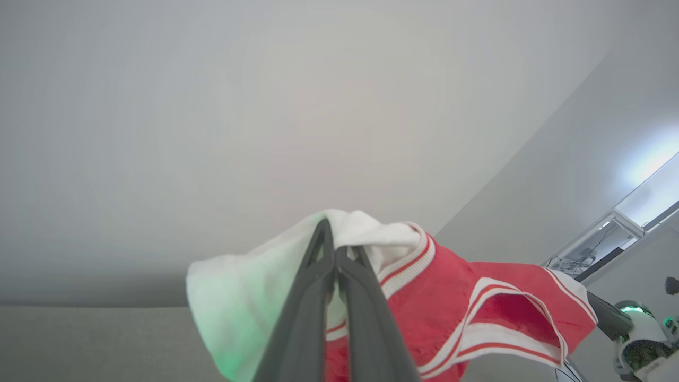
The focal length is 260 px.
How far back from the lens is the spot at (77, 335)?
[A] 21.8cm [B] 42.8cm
A
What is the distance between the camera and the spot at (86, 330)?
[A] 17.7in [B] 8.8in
B
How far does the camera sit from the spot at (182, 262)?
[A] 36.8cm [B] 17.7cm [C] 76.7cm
A
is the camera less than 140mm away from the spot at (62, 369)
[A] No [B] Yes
A
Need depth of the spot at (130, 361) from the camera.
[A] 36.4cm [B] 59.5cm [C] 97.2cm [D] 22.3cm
D
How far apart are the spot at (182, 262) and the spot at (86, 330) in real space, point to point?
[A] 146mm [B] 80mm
A
